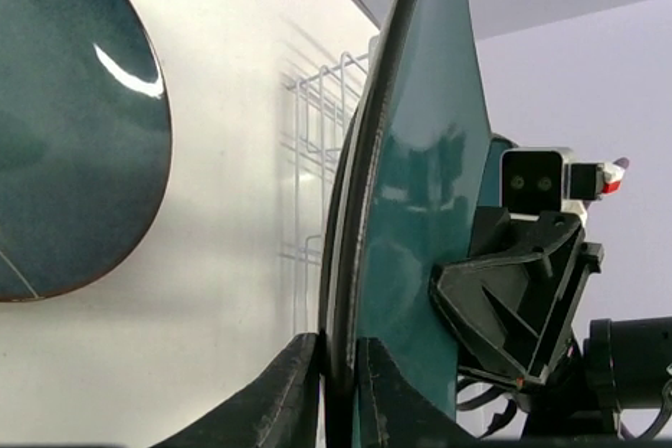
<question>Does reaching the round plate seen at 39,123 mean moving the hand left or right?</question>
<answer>Horizontally, the round plate seen at 39,123 is offset from the gripper to the left.</answer>
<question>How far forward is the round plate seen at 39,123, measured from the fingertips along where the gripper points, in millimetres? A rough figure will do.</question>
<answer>Depth-wise, along the approach, the round plate seen at 39,123 lies in front of the fingers by 178 mm.</answer>
